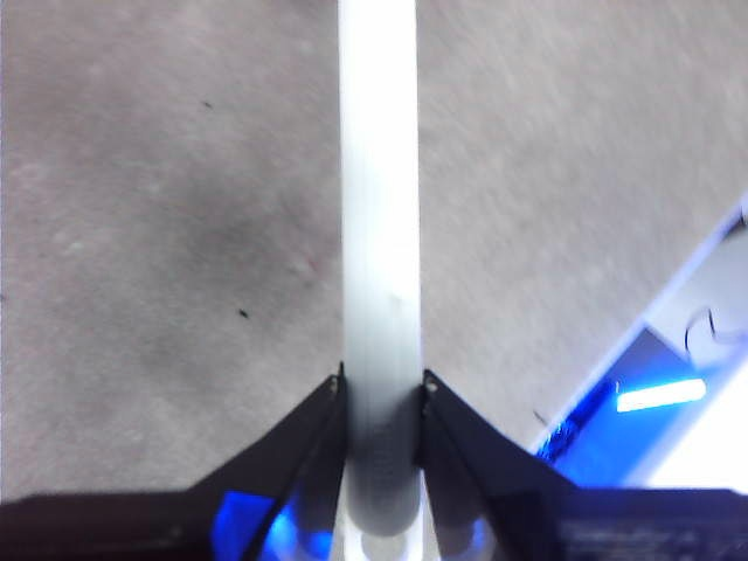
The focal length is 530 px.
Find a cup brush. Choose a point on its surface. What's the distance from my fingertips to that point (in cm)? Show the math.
Where the fingertips would meet: pixel (382, 388), depth ≈ 13.3 cm
Cup brush: pixel (380, 234), depth ≈ 11.5 cm
Ahead = object depth − fingertip depth = 11.5 − 13.3 = -1.8 cm
Right of the fingertips ≈ 0.0 cm
Down from the fingertips ≈ -3.7 cm
Total distance = √(ahead² + right² + down²) = √((-1.8)² + 0.0² + (-3.7)²) = 4.1 cm
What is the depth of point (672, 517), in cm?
5.4
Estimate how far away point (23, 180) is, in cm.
28.7
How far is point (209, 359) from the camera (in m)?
0.266
